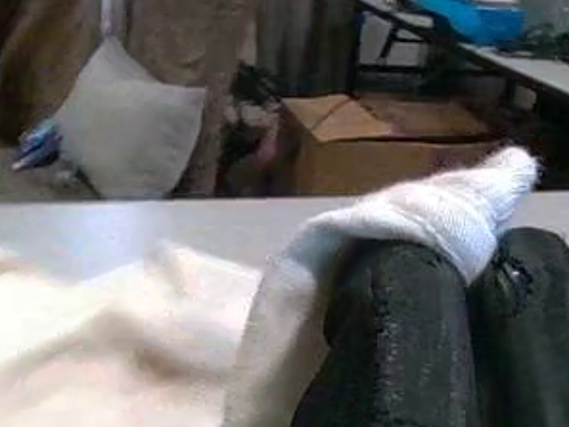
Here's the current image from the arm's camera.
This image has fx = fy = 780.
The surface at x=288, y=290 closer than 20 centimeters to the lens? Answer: yes
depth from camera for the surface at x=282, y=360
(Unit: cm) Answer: 9.1
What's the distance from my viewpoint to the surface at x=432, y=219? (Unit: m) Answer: 0.086
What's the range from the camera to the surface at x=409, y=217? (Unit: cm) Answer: 8.6
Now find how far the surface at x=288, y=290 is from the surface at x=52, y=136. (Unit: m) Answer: 1.339
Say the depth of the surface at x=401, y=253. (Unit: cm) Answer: 8.1
